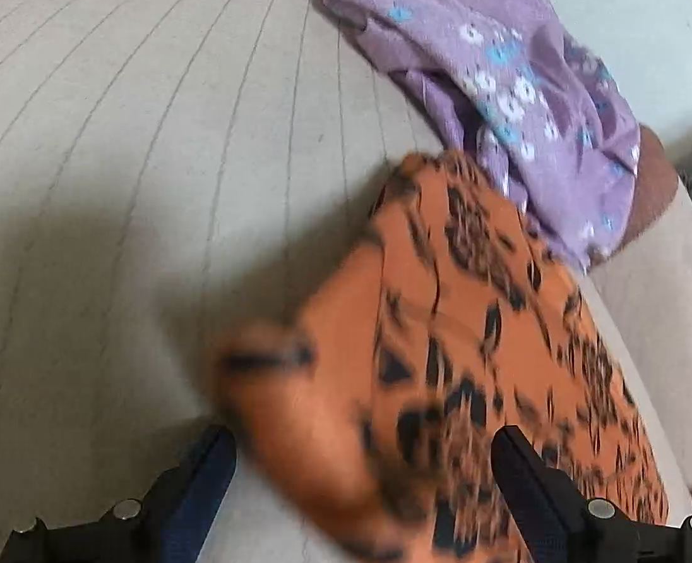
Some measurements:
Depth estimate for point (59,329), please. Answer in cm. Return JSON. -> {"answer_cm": 9}
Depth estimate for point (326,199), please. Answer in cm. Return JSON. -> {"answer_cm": 17}
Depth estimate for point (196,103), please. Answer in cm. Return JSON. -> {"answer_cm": 15}
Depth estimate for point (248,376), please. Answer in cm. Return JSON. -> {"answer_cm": 8}
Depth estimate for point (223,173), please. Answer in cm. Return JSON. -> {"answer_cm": 15}
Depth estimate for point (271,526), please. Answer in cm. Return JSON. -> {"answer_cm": 9}
